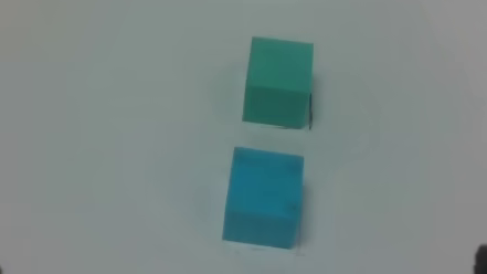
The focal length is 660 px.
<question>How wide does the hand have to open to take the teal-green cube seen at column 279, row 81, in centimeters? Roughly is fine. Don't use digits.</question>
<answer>Four centimetres</answer>
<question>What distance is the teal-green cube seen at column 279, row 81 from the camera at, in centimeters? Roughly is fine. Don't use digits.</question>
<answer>Forty centimetres</answer>
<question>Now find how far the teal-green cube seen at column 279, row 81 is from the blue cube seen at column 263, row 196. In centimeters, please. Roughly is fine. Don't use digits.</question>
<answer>Eight centimetres</answer>
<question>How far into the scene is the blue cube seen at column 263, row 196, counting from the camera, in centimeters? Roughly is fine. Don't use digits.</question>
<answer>Thirty-six centimetres</answer>
